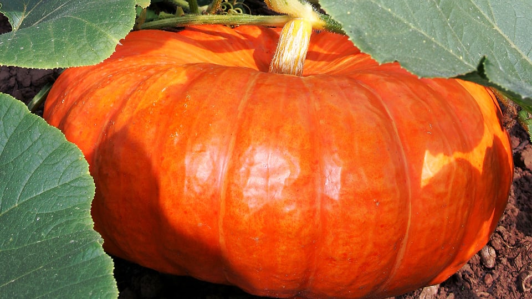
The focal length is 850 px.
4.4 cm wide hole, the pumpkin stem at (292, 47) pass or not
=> yep
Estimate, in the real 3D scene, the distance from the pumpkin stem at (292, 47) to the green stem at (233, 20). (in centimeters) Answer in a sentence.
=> The green stem at (233, 20) lies at a distance from the pumpkin stem at (292, 47) of about 6.4 cm.
